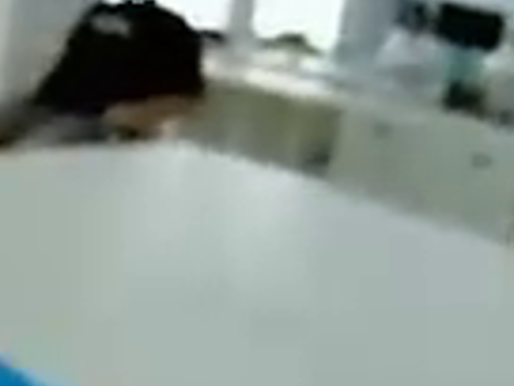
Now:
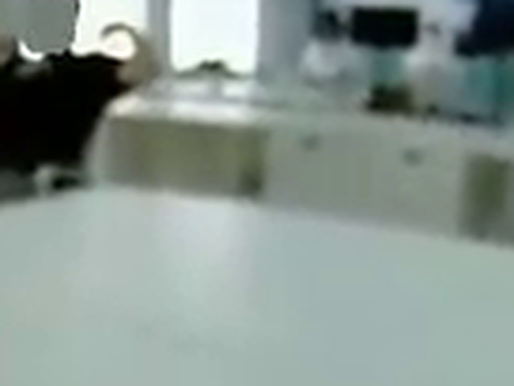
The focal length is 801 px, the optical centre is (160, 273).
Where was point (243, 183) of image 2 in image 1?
[309, 160]
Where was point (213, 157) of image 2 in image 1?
[283, 129]
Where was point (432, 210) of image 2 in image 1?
[493, 216]
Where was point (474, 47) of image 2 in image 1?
out of view
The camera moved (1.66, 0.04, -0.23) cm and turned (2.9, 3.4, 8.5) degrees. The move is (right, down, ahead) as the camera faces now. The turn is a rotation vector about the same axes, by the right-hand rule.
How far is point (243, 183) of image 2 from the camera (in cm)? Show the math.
Same point in image 1: (309, 160)
Lens distortion: small
Without the rotation = (309, 160) rotated by (-2.9, -3.4, -8.5) degrees = (245, 185)
Parallax in x = 245 - 243 = 2 px, too small to triangulate
Depth ~ 371.5 cm
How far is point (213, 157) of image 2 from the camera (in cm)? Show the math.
Same point in image 1: (283, 129)
Lens distortion: small
Without the rotation = (283, 129) rotated by (-2.9, -3.4, -8.5) degrees = (215, 158)
Parallax in x = 215 - 213 = 2 px, too small to triangulate
Depth ~ 358.6 cm
